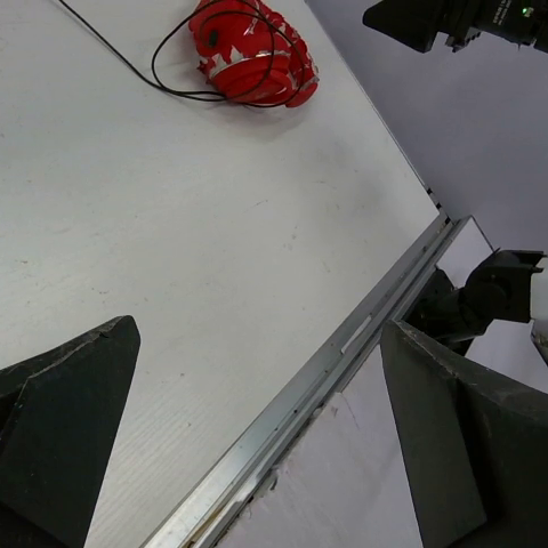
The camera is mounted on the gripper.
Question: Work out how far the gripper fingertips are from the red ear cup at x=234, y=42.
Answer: 0.378 metres

